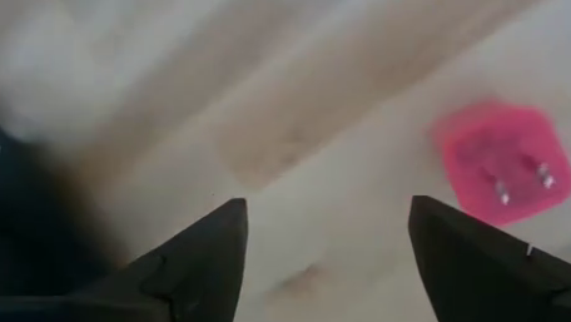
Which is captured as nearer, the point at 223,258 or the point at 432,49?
the point at 223,258

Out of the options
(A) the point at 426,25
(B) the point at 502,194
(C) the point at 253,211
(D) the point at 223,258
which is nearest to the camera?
(D) the point at 223,258

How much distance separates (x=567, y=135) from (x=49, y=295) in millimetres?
236

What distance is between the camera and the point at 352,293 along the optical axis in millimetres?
184

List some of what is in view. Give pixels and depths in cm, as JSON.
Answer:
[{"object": "pink block", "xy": [505, 159], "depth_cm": 12.0}]

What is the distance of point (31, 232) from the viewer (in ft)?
0.65

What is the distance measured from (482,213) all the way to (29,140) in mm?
208

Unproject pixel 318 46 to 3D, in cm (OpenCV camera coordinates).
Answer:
(1.4, -4.6, 16.3)

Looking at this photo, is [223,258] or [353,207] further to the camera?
[353,207]

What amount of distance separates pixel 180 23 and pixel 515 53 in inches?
5.32

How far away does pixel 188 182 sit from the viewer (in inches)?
7.48

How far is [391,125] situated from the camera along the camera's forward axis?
163mm

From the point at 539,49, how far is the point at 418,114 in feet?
0.16

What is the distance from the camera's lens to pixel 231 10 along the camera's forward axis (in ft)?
0.55

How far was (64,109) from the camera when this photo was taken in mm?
197

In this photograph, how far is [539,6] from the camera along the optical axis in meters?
0.14

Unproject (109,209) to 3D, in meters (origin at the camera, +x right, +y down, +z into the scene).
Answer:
(-0.087, 0.024, 0.204)

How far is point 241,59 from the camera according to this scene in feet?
0.56
